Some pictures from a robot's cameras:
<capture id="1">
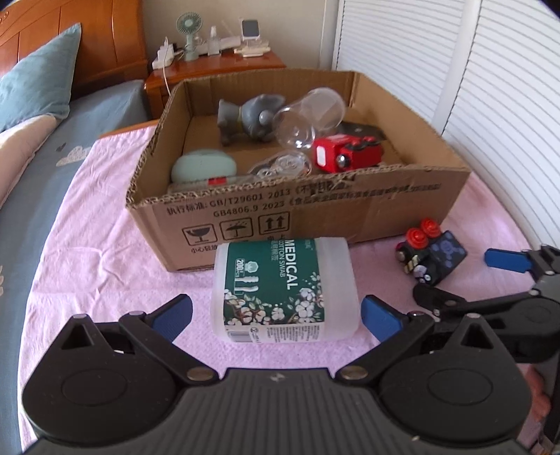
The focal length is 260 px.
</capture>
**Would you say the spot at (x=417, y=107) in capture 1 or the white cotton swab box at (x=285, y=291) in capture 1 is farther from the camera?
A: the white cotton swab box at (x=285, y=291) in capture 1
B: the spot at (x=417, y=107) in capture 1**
B: the spot at (x=417, y=107) in capture 1

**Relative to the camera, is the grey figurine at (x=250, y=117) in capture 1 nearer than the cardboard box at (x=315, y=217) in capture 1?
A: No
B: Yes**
A: No

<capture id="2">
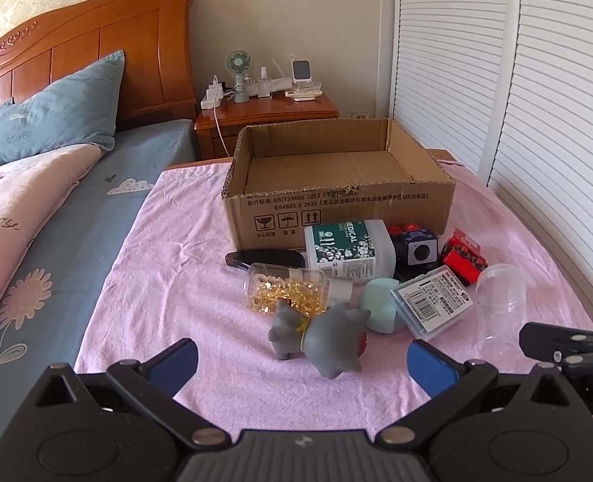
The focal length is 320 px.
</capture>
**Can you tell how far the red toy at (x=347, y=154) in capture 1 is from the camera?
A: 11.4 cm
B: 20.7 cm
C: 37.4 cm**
B: 20.7 cm

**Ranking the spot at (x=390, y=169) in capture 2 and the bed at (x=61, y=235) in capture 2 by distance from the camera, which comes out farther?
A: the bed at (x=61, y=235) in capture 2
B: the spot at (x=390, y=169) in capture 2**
A: the bed at (x=61, y=235) in capture 2

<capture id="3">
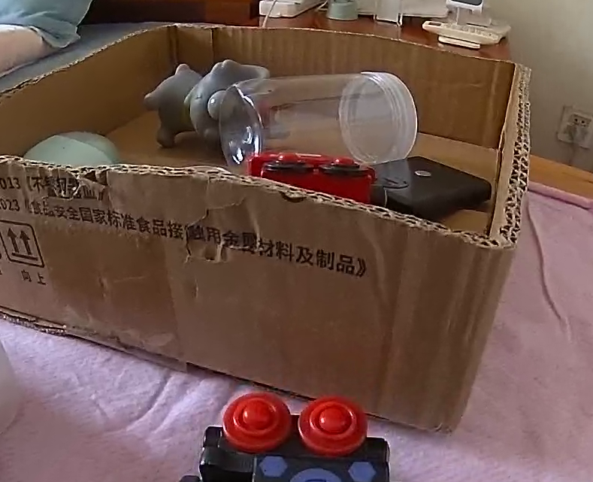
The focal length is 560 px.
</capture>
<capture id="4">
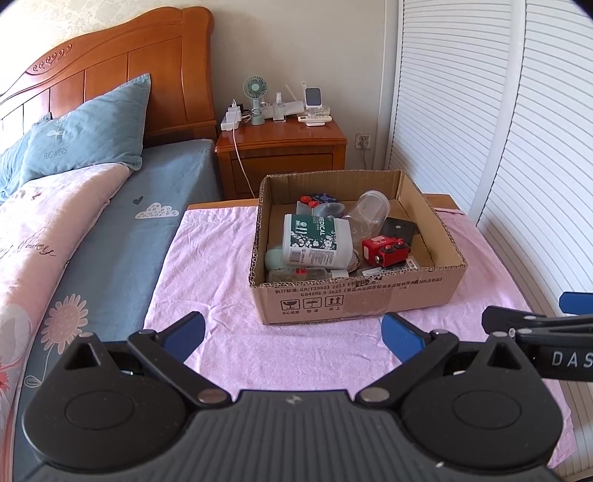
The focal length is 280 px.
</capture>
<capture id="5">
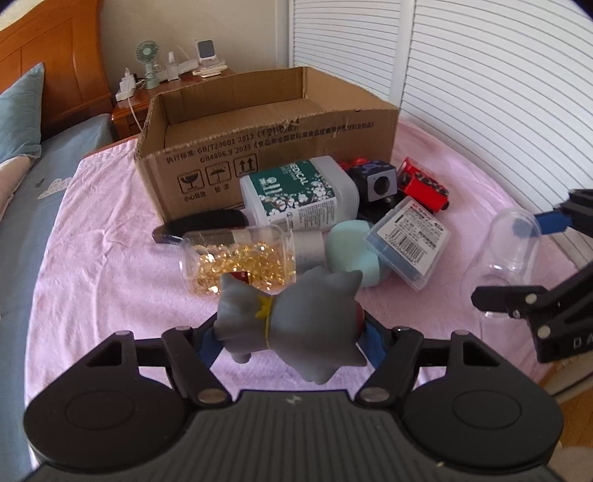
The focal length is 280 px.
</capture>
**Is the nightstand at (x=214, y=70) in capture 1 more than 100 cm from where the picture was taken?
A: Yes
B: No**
B: No

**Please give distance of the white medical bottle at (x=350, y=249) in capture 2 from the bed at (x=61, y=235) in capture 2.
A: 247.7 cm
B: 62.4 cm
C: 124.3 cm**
B: 62.4 cm

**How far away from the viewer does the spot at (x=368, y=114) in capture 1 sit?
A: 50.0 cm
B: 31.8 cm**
B: 31.8 cm

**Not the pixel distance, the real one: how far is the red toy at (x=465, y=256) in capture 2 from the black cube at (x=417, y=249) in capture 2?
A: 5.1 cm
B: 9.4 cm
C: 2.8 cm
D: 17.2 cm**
A: 5.1 cm

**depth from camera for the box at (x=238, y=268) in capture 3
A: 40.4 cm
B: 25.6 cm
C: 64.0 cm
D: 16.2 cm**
D: 16.2 cm

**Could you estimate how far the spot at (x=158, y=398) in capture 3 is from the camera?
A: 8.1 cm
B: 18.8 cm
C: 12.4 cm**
B: 18.8 cm

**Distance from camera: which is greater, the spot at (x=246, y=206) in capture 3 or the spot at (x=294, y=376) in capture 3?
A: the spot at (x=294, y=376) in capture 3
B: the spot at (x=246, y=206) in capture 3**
A: the spot at (x=294, y=376) in capture 3

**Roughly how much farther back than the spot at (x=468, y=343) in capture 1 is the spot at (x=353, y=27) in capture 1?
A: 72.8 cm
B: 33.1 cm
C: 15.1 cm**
A: 72.8 cm

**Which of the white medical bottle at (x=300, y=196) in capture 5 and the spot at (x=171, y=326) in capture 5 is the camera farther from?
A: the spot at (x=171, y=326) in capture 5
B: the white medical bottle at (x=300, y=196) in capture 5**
B: the white medical bottle at (x=300, y=196) in capture 5

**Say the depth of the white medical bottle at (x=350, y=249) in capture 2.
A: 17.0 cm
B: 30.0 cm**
B: 30.0 cm

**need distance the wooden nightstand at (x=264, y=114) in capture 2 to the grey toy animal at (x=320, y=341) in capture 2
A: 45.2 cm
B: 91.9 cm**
B: 91.9 cm

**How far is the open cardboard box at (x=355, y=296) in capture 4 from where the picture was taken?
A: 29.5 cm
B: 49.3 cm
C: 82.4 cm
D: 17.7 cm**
A: 29.5 cm

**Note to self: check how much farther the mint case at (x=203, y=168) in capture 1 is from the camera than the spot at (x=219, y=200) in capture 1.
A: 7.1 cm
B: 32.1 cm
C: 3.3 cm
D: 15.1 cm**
A: 7.1 cm

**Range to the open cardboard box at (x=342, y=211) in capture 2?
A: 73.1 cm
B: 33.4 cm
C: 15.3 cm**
B: 33.4 cm

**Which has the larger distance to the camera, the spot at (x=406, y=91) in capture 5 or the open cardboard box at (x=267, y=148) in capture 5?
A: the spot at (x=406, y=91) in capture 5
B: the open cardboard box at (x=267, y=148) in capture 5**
A: the spot at (x=406, y=91) in capture 5

